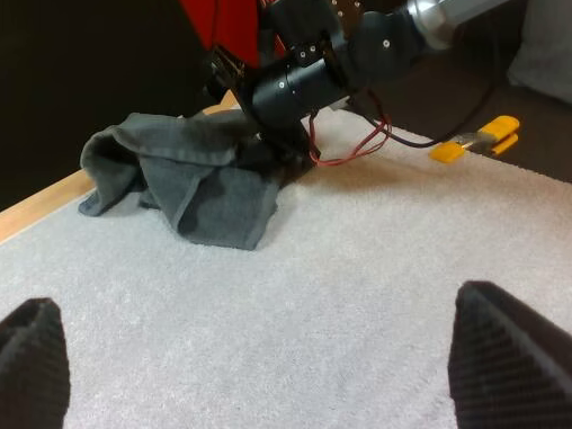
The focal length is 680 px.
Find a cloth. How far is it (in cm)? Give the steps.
Pixel: (203, 169)
Edge pixels: (82, 160), (279, 184)
Size in pixels = √((279 - 82)² + (184 - 160)²) = 198 px
True size ≈ 21.2 cm
Distance from the camera = focal length · true size / size in pixels = 680 · 21.2 / 198 = 72.8 cm
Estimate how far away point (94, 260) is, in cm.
67.3
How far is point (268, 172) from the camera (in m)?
0.76
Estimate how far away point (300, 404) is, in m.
0.50
